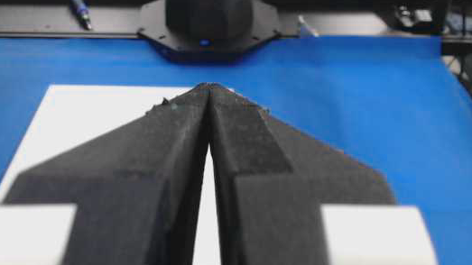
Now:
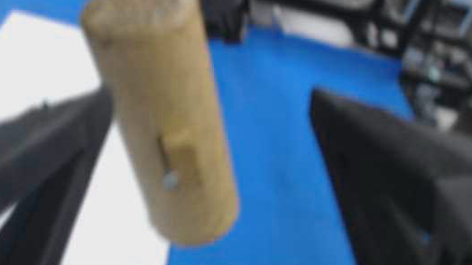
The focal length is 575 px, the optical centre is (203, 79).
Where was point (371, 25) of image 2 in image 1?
[401, 7]
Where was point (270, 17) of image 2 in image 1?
[297, 25]
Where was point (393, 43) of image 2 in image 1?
[427, 19]
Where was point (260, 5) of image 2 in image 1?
[286, 16]
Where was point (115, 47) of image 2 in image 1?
moved
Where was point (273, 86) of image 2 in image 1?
[313, 93]
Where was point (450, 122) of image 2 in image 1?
out of view
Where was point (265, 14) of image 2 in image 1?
[292, 24]
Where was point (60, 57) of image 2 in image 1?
[103, 115]
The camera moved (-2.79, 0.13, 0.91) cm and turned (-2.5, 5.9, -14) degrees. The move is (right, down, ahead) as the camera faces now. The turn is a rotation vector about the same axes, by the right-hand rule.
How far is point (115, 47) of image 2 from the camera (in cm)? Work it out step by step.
Same point in image 1: it moved, so can't triangulate
Depth by eye ~ 19.8 cm
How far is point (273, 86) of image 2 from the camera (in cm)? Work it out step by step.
Same point in image 1: (313, 93)
Lens distortion: small
Corrected for the turn = (313, 93) rotated by (2.5, -5.9, 14) degrees = (250, 87)
Parallax in x = 250 - 273 = -23 px
Pixels from centre = 250 - 203 = 47 px
Depth = (focal length * move right - pixels from centre * move ahead) / parallax = (575 * (-2.79) - 47 * 0.91) / (-23) = (-1604.25 - 42.77) / (-23) = -1647.02 / (-23) = 71.6 cm
